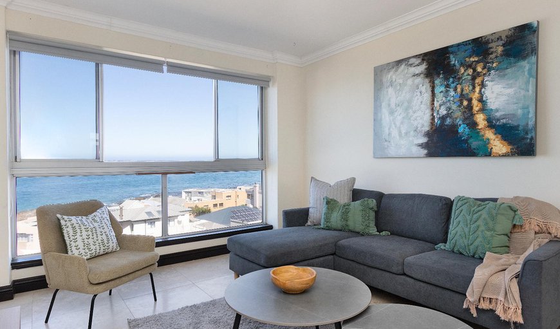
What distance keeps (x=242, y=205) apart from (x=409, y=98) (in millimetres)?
2562

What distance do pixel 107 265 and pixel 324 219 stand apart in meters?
2.06

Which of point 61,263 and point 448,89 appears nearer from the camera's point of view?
point 61,263

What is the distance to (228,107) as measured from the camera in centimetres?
452

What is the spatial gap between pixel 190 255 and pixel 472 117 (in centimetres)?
336

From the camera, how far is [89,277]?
2.32m

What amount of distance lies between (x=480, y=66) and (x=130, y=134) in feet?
11.8

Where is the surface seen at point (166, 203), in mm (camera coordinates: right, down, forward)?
(-1375, 467, 4023)

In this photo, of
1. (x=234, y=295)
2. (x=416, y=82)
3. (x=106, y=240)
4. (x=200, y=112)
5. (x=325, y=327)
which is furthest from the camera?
(x=200, y=112)

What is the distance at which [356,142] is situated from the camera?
4.09 m

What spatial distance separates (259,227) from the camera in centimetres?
465

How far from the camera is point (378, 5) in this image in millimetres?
3189

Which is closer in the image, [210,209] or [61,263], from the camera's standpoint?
[61,263]

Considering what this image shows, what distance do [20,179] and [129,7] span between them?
1.96 m

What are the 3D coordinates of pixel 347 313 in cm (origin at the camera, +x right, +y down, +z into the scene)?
(35, 76, 171)

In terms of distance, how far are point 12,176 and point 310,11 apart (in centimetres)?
326

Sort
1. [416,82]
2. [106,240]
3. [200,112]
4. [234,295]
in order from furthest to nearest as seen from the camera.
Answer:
[200,112]
[416,82]
[106,240]
[234,295]

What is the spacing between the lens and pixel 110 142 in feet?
11.9

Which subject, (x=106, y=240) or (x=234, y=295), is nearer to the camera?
(x=234, y=295)

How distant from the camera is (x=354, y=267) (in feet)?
9.70

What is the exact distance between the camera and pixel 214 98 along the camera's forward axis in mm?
4402

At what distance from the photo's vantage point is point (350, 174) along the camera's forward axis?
4.19m

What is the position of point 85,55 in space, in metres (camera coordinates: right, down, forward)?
(-1.98, -1.11, 3.39)
